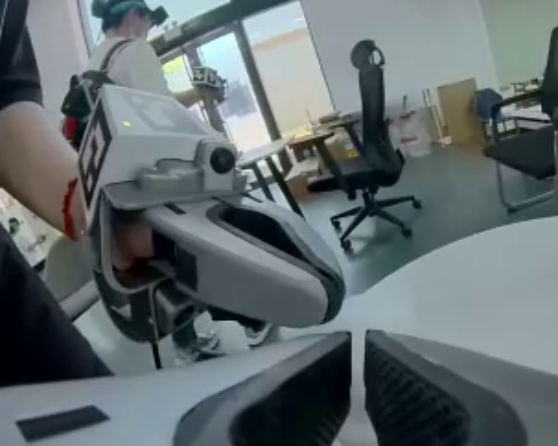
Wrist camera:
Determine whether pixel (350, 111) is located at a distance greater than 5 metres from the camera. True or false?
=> false
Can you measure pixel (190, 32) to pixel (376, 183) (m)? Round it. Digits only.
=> 3.9
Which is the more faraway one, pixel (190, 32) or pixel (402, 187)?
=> pixel (190, 32)
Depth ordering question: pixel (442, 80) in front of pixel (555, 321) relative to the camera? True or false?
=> false
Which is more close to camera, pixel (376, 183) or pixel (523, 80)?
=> pixel (376, 183)
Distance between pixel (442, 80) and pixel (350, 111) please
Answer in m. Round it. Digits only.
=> 1.4
